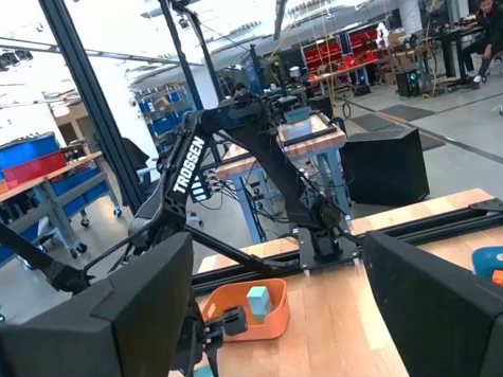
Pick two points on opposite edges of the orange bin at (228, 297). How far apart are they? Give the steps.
Actual size ~ 10.7 cm
Edges: (242, 283), (249, 338)
Size in pixels = sqrt((249 - 242)**2 + (338 - 283)**2) = 55 px
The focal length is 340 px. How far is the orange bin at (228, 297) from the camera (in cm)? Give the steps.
Distance = focal length * actual size / size in pixels = 340 * 10.7 / 55 = 66.1 cm
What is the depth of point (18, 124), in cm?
465.0
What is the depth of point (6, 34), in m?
3.24
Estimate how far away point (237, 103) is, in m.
0.56
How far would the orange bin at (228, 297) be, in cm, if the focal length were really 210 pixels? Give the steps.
Distance = focal length * actual size / size in pixels = 210 * 10.7 / 55 = 40.9 cm
